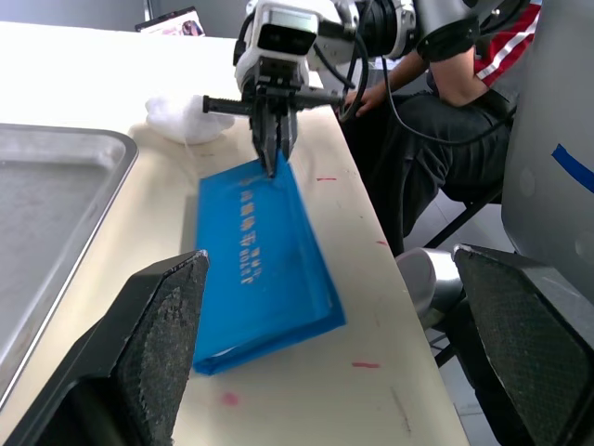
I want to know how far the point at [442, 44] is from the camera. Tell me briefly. The depth of the point at [442, 44] is 33.2 cm.
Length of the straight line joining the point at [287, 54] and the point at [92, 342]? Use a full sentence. As the crow flies, the point at [287, 54] to the point at [92, 342] is 26.2 cm.
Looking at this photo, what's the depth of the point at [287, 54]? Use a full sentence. From the lens, the point at [287, 54] is about 27.5 cm away.
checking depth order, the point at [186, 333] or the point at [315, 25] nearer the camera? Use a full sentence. Measured from the camera, the closer of the point at [186, 333] and the point at [315, 25] is the point at [186, 333].
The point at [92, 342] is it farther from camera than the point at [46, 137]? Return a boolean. false
